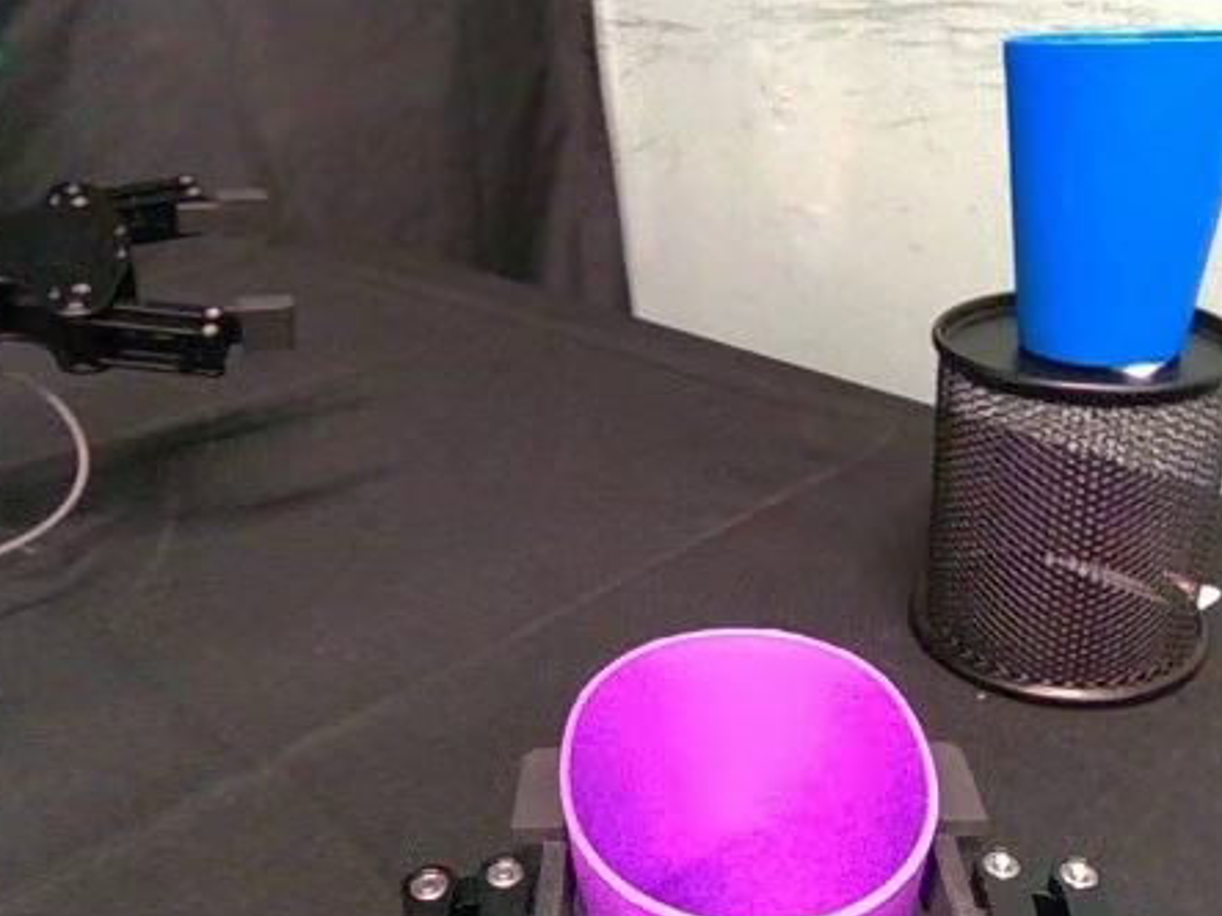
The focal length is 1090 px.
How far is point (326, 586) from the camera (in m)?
0.393
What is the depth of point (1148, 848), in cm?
25.9
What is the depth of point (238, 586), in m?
0.396
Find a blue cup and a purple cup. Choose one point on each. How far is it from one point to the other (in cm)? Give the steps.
Blue cup: pixel (1126, 120), depth ≈ 25.4 cm
Purple cup: pixel (748, 771), depth ≈ 17.0 cm
Difference across the image ≈ 15.9 cm
Depth difference = 25.4 - 17.0 = 8.4 cm
Distance = √(difference across the image² + depth difference²) = √(15.9² + 8.4²) = 18.0 cm
